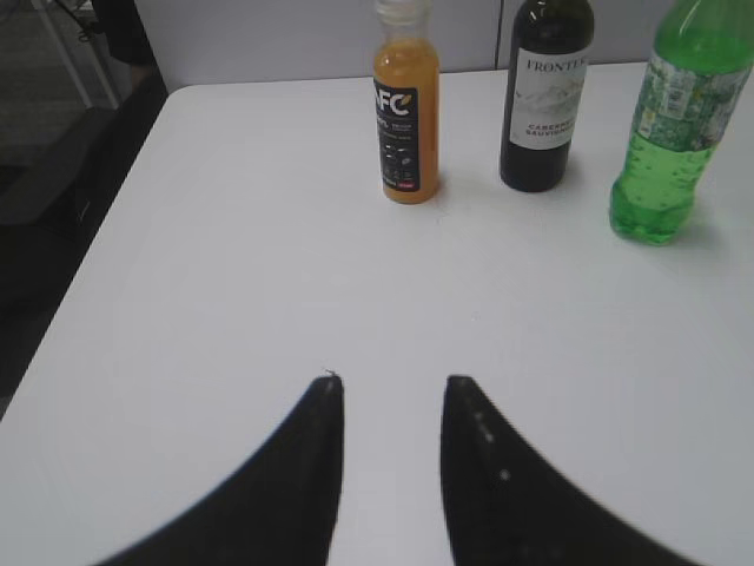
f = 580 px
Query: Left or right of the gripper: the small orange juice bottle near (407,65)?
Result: From what I can see, right.
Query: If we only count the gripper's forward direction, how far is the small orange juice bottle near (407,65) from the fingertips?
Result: Close to 355 mm.
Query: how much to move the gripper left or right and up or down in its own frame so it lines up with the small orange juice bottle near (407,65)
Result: Move 15 mm to the right and 62 mm up.
